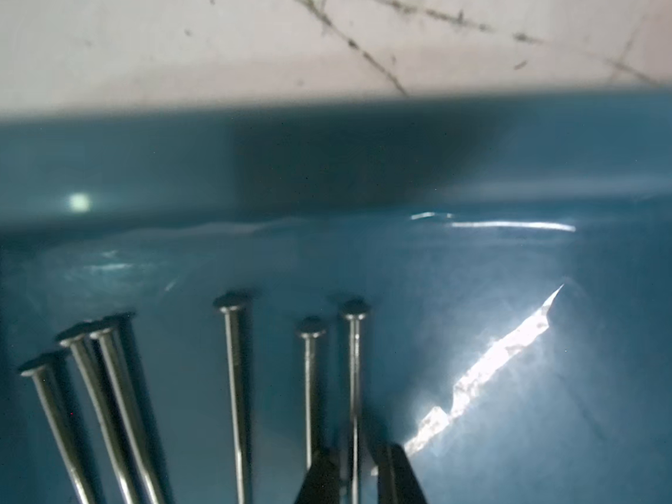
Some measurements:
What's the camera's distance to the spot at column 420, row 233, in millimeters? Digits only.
84
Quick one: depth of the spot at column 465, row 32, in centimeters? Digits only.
7.8
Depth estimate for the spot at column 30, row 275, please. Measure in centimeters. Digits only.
8.8
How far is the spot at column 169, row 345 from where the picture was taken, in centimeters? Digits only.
9.2
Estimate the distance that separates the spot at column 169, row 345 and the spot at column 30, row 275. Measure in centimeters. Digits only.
3.1
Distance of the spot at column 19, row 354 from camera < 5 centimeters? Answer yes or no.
no
